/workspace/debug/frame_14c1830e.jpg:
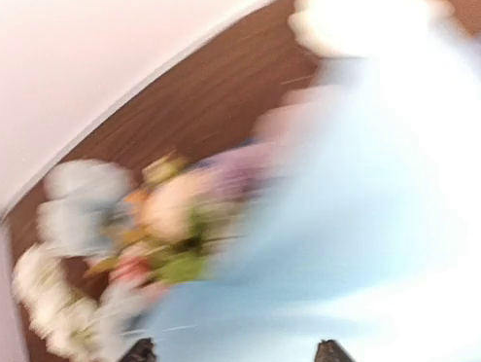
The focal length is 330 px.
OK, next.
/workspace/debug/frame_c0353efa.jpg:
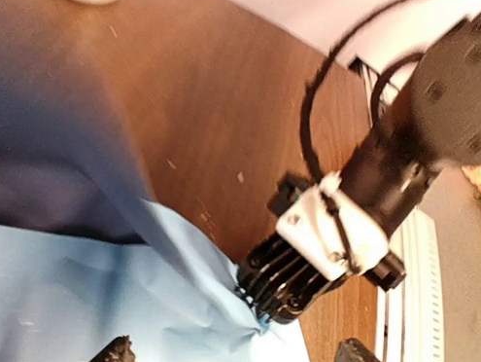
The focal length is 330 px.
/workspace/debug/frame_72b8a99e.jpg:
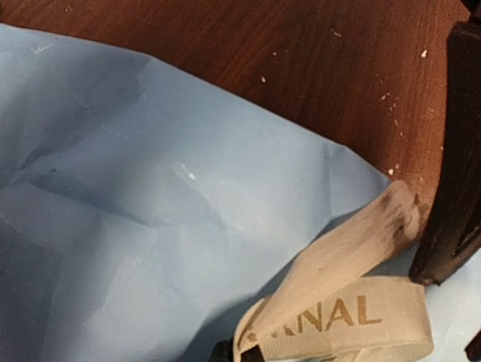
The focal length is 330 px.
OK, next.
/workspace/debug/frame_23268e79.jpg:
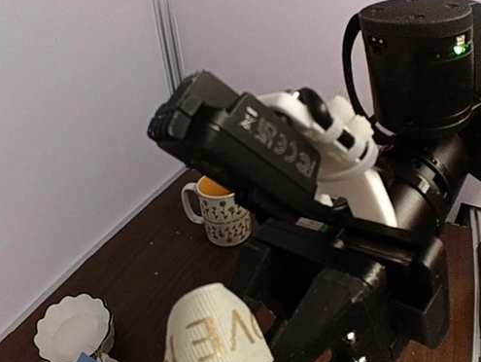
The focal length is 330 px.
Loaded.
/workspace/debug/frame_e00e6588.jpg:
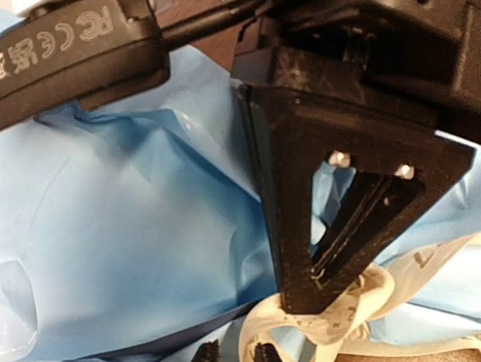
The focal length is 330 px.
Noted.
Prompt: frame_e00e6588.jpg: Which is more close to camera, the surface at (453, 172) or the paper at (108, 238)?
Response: the surface at (453, 172)

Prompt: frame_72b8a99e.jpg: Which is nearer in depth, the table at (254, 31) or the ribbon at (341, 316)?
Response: The ribbon is closest.

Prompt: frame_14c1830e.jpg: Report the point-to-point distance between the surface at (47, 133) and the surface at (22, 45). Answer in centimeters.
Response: Somewhere around 15 centimetres.

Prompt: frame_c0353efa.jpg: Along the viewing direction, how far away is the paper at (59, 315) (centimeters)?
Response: The camera is 19 centimetres from the paper at (59, 315).

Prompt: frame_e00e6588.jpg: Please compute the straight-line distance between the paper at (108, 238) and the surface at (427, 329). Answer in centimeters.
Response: Close to 13 centimetres.

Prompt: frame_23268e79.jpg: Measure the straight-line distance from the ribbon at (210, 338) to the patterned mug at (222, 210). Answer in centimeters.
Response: I get 48 centimetres.

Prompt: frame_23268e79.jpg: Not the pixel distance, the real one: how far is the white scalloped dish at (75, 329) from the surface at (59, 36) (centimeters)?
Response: Straight line: 52 centimetres.

